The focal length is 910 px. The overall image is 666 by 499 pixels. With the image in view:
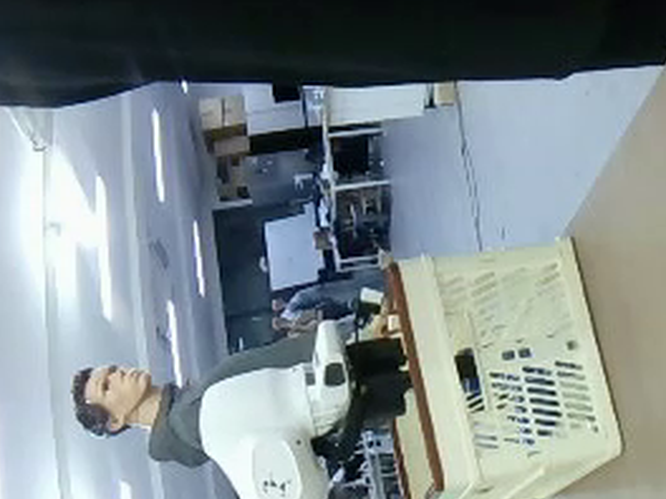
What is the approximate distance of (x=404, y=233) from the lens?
5.275m

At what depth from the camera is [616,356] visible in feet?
2.893

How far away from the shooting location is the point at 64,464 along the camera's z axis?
444.0cm

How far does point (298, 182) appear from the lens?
5360mm

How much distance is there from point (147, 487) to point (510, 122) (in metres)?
3.477

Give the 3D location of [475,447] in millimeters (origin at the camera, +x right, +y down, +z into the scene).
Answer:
(139, 194, 867)

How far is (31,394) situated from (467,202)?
2.258 metres

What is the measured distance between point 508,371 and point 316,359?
21.7 centimetres

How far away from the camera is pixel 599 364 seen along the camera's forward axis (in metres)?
0.909

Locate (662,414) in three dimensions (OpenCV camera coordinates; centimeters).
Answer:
(29.9, 14.8, 77.7)

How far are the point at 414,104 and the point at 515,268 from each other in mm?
3430

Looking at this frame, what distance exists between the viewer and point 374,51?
27.56 inches

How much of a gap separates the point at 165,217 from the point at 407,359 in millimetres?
4568

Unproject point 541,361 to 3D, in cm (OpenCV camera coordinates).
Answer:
(21.2, 11.4, 90.3)

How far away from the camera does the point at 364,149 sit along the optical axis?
5447 mm

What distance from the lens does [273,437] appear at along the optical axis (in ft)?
3.247

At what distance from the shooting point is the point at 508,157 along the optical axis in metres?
3.510
